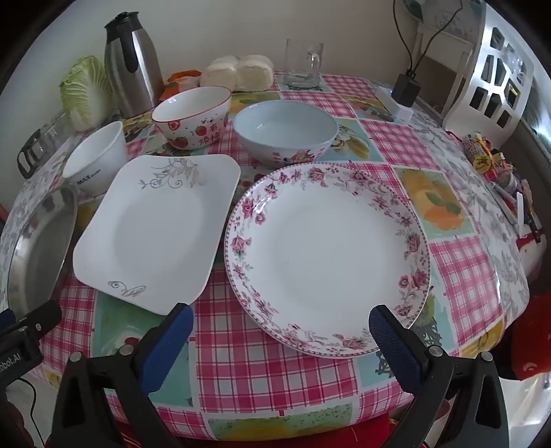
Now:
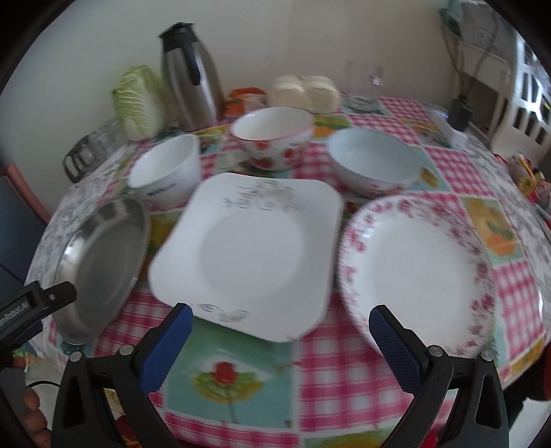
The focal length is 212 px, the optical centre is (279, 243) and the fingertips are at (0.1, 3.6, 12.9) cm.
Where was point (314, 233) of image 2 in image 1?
[213, 207]
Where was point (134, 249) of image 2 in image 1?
[67, 237]
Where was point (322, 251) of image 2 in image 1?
[214, 224]
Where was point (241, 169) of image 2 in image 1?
[162, 150]
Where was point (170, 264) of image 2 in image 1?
[88, 246]
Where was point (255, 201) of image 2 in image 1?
[166, 180]
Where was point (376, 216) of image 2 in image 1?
[280, 186]
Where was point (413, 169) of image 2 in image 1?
[327, 135]
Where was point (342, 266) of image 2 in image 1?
[232, 237]
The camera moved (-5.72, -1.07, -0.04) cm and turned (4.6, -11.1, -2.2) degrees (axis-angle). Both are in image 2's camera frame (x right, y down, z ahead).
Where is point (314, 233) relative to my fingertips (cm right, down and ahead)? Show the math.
Same point in image 1: (213, 207)
Lens distortion: small
Without the rotation = (213, 207) rotated by (-4.6, 11.1, 2.2) degrees = (257, 224)
Parallax in x = 257 - 314 = -57 px
Pixels from centre = 257 - 279 = -22 px
Depth = (focal length * move right - pixels from centre * move ahead) / parallax = (212 * (-5.72) - (-22) * (-0.04)) / (-57) = (-1212.64 - 0.88) / (-57) = -1213.52 / (-57) = 21.3 cm
Right of the camera = (x - centre x) * depth / focal length = (314 - 279) * 21.3 / 212 = 3.5 cm
Down from the camera = (y - centre y) * depth / focal length = (233 - 243) * 21.3 / 212 = -1.0 cm
Offset = (right, down, depth) - fingertips = (3.5, -1.0, 21.3) - (0.1, 3.6, 12.9) = (3.4, -4.6, 8.4) cm
Between the fingers? no
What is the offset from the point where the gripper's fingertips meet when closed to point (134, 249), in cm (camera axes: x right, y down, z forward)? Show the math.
Same point in image 1: (67, 237)
Lens distortion: too large to triangulate
Estimated depth: about 23.8 cm
Right of the camera: about -19.4 cm
Down from the camera: about 0.9 cm
Offset = (right, down, depth) - fingertips = (-19.4, 0.9, 23.8) - (0.1, 3.6, 12.9) = (-19.5, -2.7, 10.9) cm
Between the fingers? no
